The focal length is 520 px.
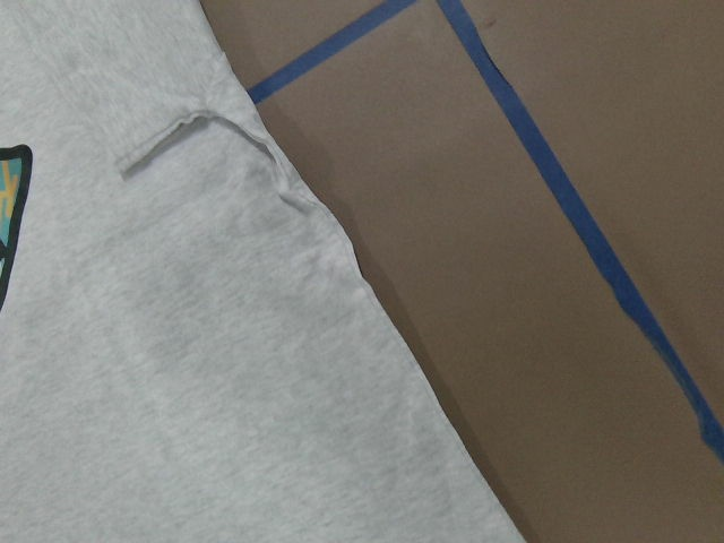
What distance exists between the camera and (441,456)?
24.8cm

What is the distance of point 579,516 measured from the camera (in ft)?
0.77

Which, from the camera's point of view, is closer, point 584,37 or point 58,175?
point 584,37

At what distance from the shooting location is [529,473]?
0.24 meters

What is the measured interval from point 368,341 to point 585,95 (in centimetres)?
15.8

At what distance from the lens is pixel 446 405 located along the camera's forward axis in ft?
0.83

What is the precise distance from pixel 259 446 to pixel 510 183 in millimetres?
184

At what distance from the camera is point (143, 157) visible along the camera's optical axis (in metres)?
0.30

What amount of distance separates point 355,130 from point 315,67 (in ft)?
0.14

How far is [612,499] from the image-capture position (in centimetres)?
23.3

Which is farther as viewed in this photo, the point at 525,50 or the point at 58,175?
the point at 58,175

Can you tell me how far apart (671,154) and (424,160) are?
0.370 feet

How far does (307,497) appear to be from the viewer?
26.4cm

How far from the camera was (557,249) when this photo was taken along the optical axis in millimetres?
247

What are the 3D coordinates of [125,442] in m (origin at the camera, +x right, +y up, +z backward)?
(-0.132, -0.096, -0.290)

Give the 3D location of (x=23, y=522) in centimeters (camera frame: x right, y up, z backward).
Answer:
(-19.7, -14.6, -30.1)

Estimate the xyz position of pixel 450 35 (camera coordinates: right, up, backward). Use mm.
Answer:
(44, 119, -266)

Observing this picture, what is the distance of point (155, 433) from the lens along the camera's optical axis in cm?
28.6

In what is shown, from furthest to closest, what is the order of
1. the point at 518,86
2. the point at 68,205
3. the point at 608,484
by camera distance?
the point at 68,205
the point at 518,86
the point at 608,484

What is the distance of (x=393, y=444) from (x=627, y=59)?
21.5 cm

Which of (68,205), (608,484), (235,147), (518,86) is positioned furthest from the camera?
(68,205)

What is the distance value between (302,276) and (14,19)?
259 millimetres

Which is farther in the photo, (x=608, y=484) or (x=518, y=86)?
(x=518, y=86)
